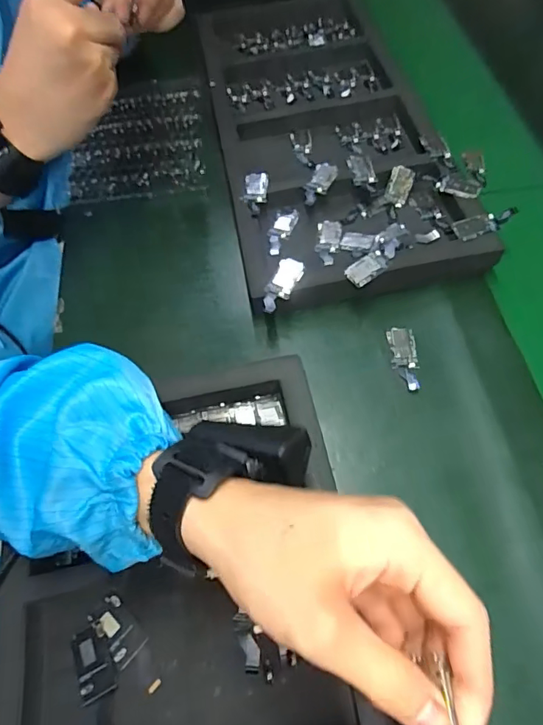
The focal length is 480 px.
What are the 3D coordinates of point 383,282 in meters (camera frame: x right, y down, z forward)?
(0.097, -0.069, 0.421)

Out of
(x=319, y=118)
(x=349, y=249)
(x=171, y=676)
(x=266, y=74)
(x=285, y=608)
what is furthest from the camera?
(x=266, y=74)

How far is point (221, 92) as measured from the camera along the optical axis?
58.7 centimetres

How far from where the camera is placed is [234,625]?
302 millimetres

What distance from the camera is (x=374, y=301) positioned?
0.42 metres

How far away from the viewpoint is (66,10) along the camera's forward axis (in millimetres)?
327

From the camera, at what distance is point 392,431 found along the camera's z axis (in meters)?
0.38

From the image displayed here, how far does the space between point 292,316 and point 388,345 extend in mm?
85

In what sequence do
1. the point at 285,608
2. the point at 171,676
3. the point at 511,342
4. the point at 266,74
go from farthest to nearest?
the point at 266,74, the point at 511,342, the point at 171,676, the point at 285,608

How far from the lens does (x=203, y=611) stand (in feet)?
1.01

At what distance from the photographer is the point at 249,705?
0.28m

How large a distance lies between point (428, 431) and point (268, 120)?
0.39m

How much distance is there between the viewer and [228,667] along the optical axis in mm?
291

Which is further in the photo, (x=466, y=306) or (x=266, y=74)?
(x=266, y=74)

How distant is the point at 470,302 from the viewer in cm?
42.4

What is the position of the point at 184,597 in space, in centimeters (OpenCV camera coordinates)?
(-5.6, 15.1, 31.1)

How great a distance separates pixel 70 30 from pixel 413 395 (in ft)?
1.17

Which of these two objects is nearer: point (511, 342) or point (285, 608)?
point (285, 608)

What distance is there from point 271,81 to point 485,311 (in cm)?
40.4

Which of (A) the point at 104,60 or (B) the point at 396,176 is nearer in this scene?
(A) the point at 104,60

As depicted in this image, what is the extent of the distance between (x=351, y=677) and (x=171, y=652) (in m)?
0.16

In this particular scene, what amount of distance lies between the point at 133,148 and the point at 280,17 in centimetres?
32.3

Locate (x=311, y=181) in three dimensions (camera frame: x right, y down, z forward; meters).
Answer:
(0.039, -0.176, 0.472)
